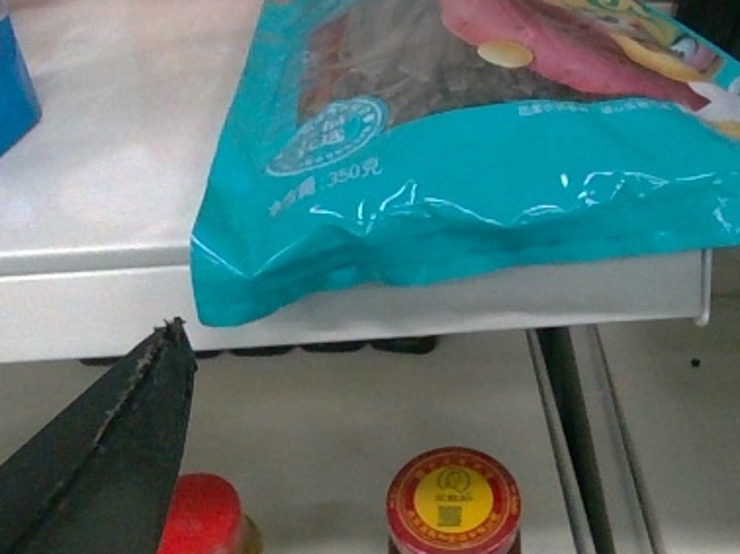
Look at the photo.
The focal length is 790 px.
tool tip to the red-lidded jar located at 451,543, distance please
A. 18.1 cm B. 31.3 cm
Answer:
B. 31.3 cm
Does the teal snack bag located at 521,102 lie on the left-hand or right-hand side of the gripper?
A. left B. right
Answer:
B. right
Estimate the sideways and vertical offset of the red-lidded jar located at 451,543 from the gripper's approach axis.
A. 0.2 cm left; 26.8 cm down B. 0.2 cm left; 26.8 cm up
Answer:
A. 0.2 cm left; 26.8 cm down
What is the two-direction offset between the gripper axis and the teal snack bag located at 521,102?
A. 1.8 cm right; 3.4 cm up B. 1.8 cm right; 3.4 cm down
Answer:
B. 1.8 cm right; 3.4 cm down
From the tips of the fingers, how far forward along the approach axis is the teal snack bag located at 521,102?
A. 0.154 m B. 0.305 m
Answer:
A. 0.154 m
